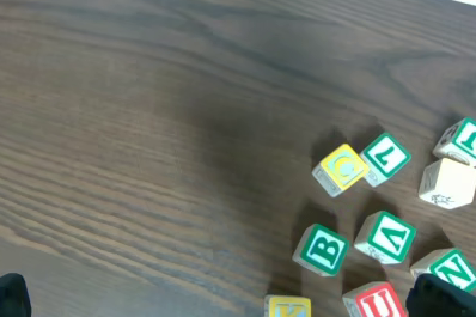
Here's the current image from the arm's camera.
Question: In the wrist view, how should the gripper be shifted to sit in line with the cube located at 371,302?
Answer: Right 11.3 cm and down 14.5 cm.

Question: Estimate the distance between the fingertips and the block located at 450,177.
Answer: 28.4 cm.

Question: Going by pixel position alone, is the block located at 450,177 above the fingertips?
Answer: Yes.

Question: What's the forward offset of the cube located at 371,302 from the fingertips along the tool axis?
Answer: 13.7 cm.

